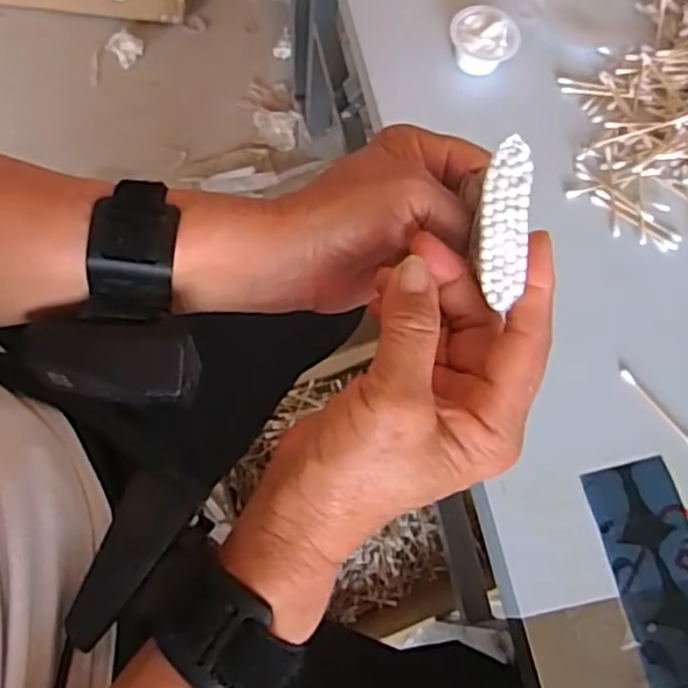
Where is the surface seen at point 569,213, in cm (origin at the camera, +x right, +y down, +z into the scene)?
(16.9, -9.9, 54.4)

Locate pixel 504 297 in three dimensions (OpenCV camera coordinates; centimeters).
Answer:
(5.8, -1.7, 26.3)

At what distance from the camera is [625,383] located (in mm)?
505

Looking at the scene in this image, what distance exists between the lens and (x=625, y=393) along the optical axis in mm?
503

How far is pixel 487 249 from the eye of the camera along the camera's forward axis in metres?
0.262

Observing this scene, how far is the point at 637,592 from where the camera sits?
0.461 metres

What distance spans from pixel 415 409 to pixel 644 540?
29.6 centimetres

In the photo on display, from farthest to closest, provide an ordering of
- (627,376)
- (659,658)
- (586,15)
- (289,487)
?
(586,15), (627,376), (659,658), (289,487)

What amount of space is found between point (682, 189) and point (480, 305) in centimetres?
33.8

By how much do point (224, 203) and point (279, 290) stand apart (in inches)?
1.74

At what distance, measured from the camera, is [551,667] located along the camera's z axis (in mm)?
443

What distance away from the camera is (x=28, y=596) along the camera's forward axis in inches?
10.90

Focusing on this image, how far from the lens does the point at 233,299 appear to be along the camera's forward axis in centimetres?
32.2

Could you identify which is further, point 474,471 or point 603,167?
point 603,167

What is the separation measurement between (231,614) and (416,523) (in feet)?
2.130

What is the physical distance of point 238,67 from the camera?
1110 mm

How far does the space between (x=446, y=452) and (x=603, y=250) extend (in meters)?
0.336

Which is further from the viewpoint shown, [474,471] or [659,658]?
[659,658]

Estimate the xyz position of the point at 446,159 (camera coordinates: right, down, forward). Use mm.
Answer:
(47, -86, 332)

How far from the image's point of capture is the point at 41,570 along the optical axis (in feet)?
0.927

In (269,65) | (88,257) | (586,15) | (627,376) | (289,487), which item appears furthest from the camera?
(269,65)
